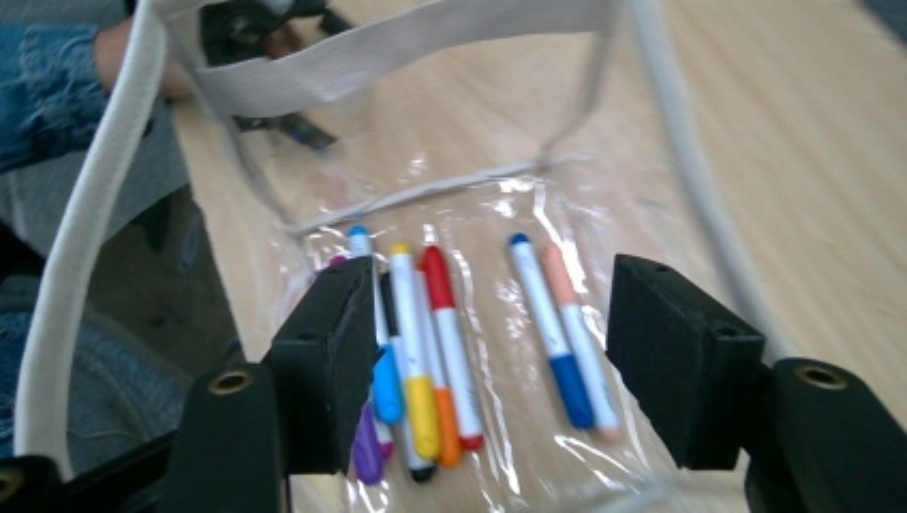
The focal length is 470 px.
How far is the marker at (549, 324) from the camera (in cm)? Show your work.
Physical span ≈ 13.6 cm
Edges: (518, 233), (586, 429)
Apparent span = √((586 − 518)² + (429 − 233)²) = 207 px
Depth = focal length × physical span / apparent span = 470 × 13.6 / 207 = 30.9 cm
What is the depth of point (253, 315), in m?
0.319
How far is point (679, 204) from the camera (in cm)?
35.3
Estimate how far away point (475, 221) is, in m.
0.345
